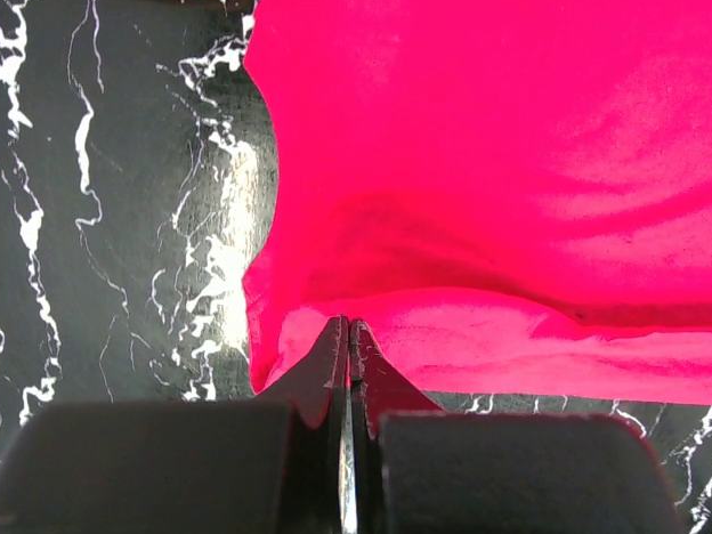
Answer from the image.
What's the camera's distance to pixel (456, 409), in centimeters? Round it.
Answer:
34 cm.
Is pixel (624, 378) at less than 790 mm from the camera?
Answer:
Yes.
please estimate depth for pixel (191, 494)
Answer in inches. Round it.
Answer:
1 in.
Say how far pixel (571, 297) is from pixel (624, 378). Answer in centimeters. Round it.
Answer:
8 cm.
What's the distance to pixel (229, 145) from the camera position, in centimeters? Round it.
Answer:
27 cm.
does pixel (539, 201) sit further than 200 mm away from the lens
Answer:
Yes.
